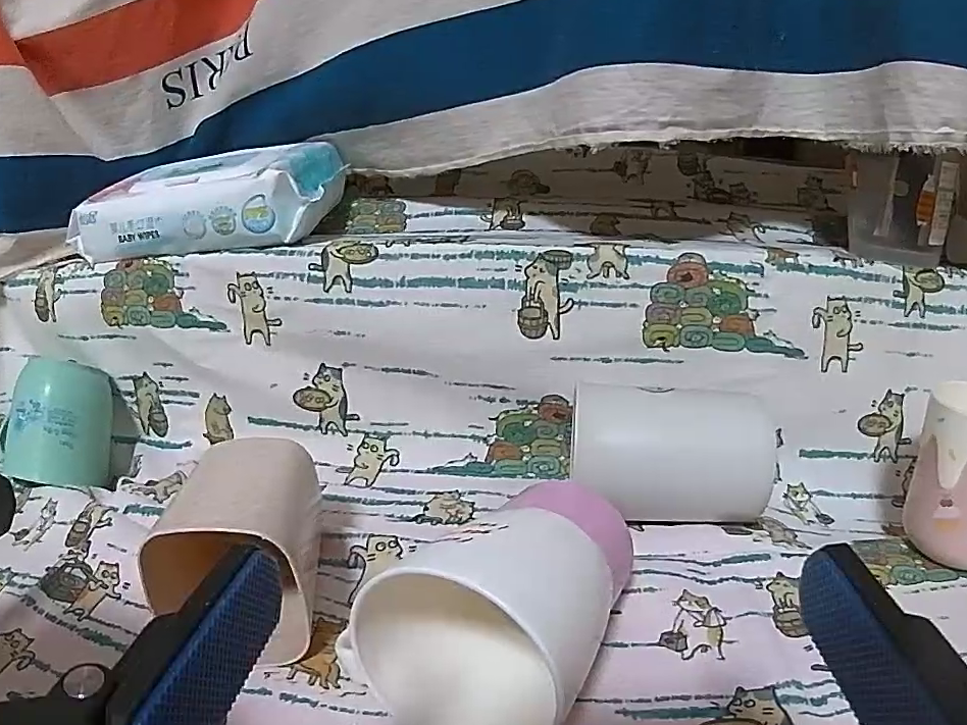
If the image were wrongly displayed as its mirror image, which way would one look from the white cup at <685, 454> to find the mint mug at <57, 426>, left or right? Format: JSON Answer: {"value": "right"}
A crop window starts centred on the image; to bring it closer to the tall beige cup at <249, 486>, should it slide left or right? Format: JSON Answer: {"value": "left"}
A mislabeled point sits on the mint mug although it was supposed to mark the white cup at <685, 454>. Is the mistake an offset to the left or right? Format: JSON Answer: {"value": "left"}
